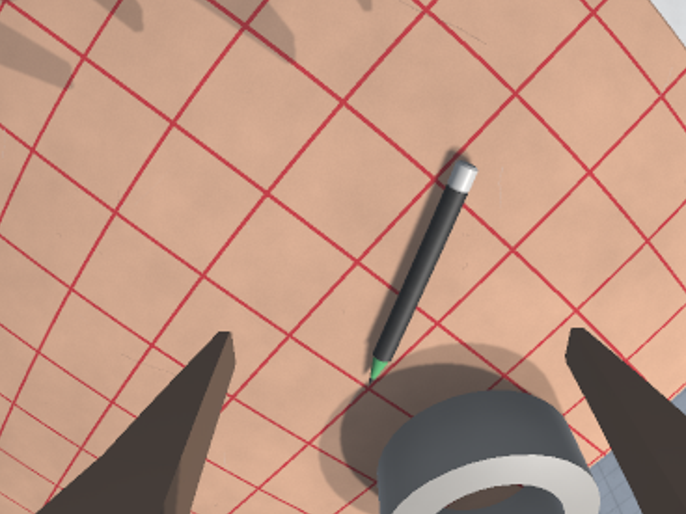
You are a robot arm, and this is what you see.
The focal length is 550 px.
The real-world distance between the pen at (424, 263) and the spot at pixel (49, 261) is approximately 0.17 m.
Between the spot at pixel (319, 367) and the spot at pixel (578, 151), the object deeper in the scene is the spot at pixel (319, 367).
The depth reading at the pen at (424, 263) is 0.23 m.
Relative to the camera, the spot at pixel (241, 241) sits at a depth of 0.23 m.
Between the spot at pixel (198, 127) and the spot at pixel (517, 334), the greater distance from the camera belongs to the spot at pixel (517, 334).
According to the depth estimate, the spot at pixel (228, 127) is 0.21 m from the camera.
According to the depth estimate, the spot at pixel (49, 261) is 0.24 m from the camera.
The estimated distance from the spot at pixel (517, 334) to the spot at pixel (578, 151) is 0.09 m.
